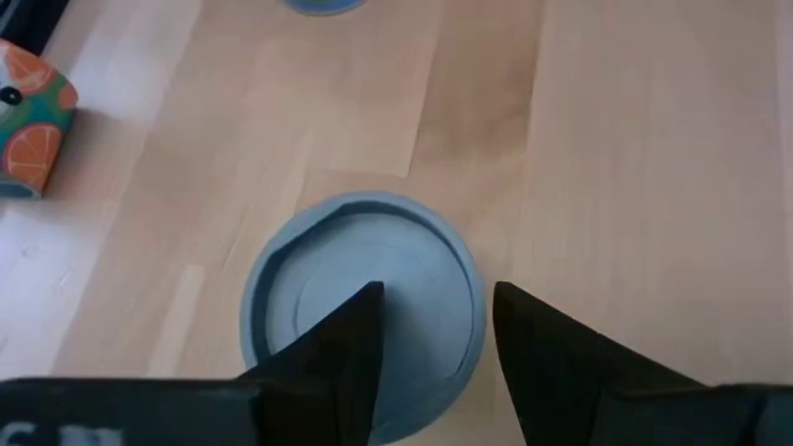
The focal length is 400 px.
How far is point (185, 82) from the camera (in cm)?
21.3
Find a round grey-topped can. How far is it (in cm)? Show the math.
Position in the image: (367, 236)
Edge pixels: (267, 242), (472, 371)
Size in pixels = √((472 − 267)² + (371 − 242)²) = 242 px
Real size ≈ 6.4 cm
Distance from the camera = focal length × real size ÷ size in pixels = 400 × 6.4 ÷ 242 = 10.6 cm
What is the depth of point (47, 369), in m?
0.176
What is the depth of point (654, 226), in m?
0.149
